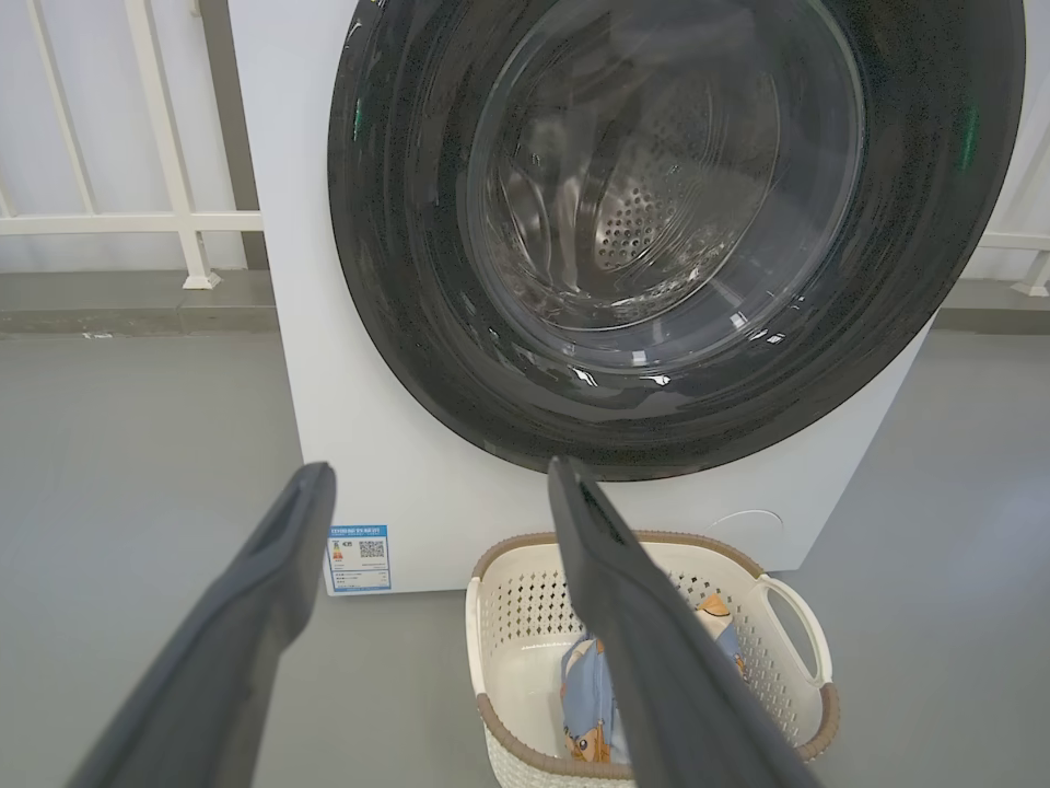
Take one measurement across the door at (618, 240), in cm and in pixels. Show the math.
Physical size ≈ 47.0 cm
Edges: (335, 240), (978, 240)
Apparent size = 978 − 335 = 643 px
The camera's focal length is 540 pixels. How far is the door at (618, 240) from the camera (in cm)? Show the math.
Distance from the camera = focal length × physical size / apparent size = 540 × 47.0 / 643 = 39.5 cm
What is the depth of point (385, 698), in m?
0.533
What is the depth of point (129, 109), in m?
1.012
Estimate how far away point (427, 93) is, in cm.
33.9
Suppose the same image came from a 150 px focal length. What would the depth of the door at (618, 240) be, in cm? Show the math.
Distance from the camera = focal length × physical size / apparent size = 150 × 47.0 / 643 = 11.0 cm
